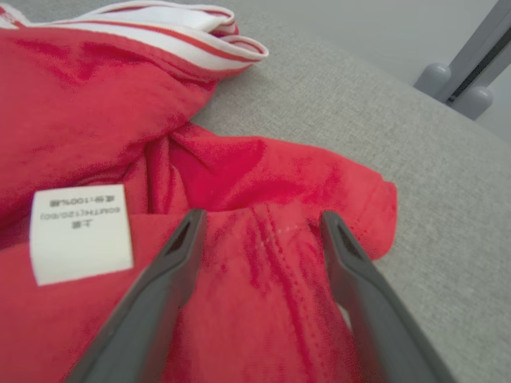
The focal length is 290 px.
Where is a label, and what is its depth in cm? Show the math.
Pixel: (81, 232)
Endpoints: (72, 187), (84, 277)
Size in the image = √((84 − 72)² + (277 − 187)²) = 91 px
Real size ≈ 2.8 cm
Distance from the camera = focal length × real size / size in the image = 290 × 2.8 / 91 = 8.9 cm
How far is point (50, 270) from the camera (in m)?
0.081
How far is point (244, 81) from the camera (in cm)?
18.9
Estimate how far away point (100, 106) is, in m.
0.098
